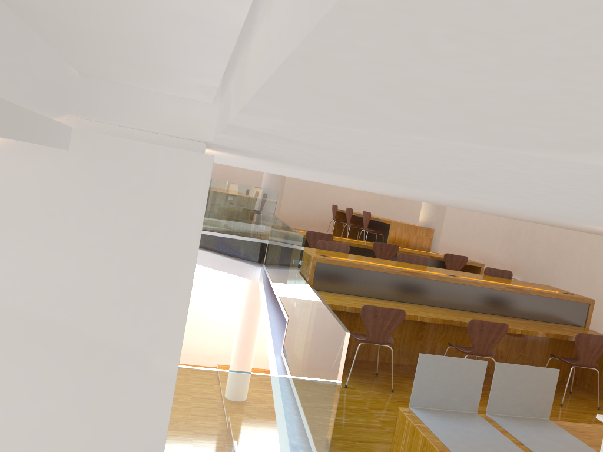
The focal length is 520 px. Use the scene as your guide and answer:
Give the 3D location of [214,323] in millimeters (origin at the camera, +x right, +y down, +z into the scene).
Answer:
(-1947, 2169, 11624)

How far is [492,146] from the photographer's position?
20.8 inches

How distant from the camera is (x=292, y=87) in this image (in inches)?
16.2

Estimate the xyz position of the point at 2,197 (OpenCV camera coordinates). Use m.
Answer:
(-0.66, -0.06, 1.15)

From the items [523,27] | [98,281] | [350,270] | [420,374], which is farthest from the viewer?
[350,270]

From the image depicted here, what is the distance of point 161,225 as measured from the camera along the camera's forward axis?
4.03 ft

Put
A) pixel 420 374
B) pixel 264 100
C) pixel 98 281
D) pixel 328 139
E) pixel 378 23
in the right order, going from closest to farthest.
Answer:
1. pixel 378 23
2. pixel 264 100
3. pixel 328 139
4. pixel 98 281
5. pixel 420 374

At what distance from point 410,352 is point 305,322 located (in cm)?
159

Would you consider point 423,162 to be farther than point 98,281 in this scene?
No

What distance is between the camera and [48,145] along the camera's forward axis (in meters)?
0.96

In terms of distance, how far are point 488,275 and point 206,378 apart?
14.7 feet

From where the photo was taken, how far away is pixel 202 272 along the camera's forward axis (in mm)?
11578

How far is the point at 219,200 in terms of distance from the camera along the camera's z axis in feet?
25.2

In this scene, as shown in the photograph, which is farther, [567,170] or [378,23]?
[567,170]

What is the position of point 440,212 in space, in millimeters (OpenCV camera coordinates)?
(2409, -239, 9033)

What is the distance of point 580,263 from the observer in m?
7.75

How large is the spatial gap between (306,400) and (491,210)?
4.59 ft

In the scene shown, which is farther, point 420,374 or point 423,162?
point 420,374

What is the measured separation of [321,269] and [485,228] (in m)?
6.38

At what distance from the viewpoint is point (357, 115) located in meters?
0.49

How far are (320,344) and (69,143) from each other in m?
2.57

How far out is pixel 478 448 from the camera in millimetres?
2698

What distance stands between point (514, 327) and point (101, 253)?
14.7 ft
